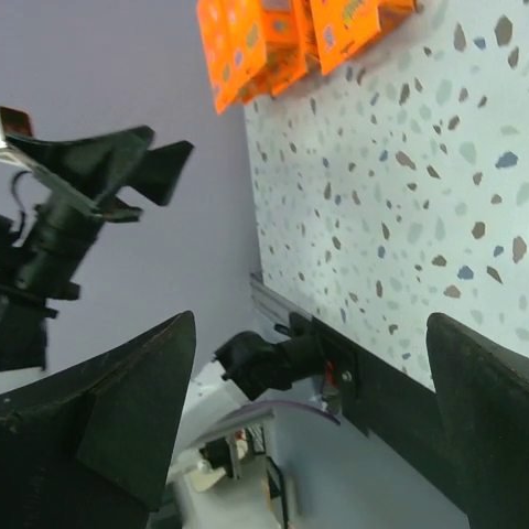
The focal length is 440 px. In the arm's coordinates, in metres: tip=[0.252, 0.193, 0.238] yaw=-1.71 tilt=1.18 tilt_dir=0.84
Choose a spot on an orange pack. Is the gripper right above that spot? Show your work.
Orange pack: pixel (347, 24)
Where the gripper would land: right of the image
Offset right in the image ~ -0.256 m
Offset up in the image ~ 0.146 m
Image right, in the arm's axes = (cos(yaw), sin(yaw)) = (cos(-1.71), sin(-1.71)) = (-0.139, -0.990)
Image up, in the arm's axes = (-sin(yaw), cos(yaw)) = (0.990, -0.139)
Move = offset right * image right + offset up * image up = -0.256 * (-0.139, -0.990) + 0.146 * (0.990, -0.139) = (0.180, 0.233) m
Goal = tip + move = (0.252, 0.193) + (0.180, 0.233) = (0.432, 0.426) m
Distance to move = sqrt(0.180**2 + 0.233**2) = 0.294 m
Lined up (within 0.02 m)? 0.294 >= 0.02, so no
